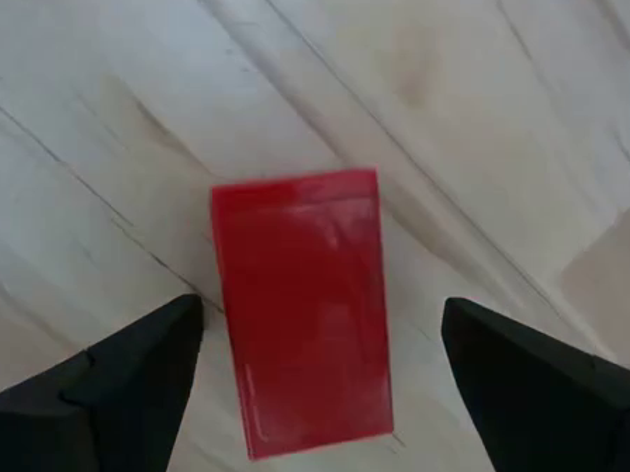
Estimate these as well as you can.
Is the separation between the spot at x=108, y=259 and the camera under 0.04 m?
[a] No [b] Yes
[a]
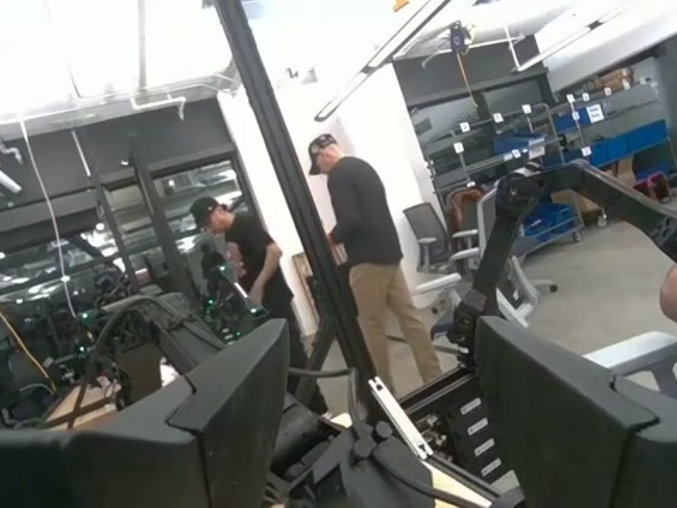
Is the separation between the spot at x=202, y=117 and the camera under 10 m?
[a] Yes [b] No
[a]
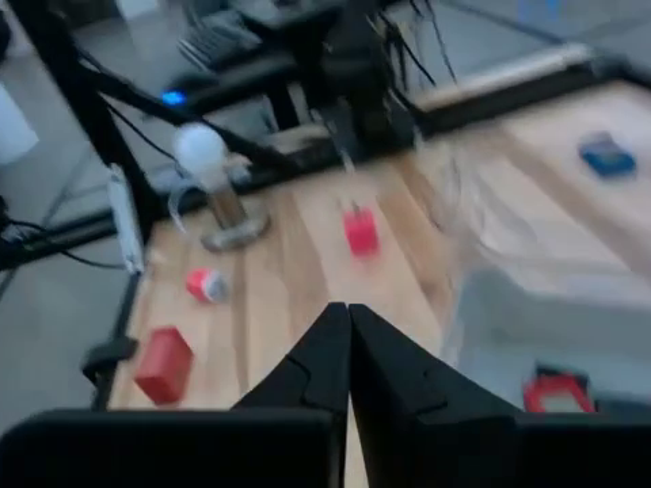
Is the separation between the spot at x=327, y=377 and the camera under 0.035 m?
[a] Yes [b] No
[b]
